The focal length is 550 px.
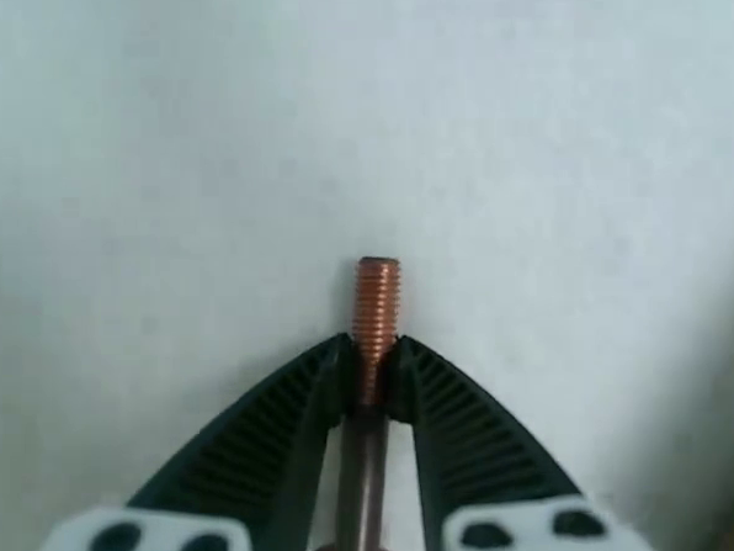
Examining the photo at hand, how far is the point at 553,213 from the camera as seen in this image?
125mm

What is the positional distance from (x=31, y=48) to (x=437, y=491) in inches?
5.10

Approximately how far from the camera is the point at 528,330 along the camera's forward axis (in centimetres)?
12.7

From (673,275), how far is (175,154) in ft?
0.382

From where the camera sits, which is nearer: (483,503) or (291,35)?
(483,503)

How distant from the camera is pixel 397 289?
12.4cm

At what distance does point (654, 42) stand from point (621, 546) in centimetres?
10.5

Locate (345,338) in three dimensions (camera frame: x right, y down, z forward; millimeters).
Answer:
(-5, 14, 124)

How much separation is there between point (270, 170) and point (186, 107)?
0.077 feet

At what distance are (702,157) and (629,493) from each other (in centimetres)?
7.9

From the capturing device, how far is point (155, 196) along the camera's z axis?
0.425ft

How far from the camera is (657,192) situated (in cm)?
12.3

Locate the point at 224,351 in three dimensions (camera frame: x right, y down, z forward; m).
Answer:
(-0.033, 0.018, 0.131)

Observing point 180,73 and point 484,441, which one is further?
point 180,73

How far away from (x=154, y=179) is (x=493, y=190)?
0.254 feet

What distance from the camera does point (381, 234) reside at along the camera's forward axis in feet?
0.417

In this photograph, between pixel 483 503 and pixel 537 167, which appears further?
pixel 537 167

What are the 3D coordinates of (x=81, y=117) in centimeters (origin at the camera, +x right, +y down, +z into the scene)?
(-6.5, -3.6, 13.0)

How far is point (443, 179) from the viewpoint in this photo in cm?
12.6

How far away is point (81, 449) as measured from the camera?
0.134 m

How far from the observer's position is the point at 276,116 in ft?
0.417
